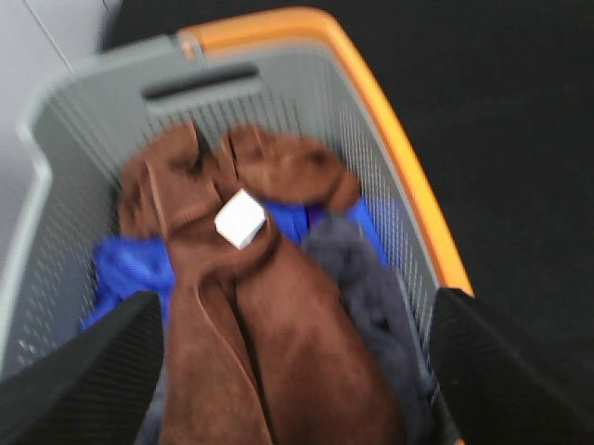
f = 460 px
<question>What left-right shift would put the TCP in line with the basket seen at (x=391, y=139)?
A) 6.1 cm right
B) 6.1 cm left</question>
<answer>A)</answer>
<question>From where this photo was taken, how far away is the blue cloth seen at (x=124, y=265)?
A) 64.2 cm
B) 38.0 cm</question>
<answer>B)</answer>
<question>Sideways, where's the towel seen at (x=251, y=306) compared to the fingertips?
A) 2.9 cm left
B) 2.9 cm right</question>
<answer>A)</answer>
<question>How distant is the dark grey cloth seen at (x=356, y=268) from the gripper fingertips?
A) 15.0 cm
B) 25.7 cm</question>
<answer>B)</answer>
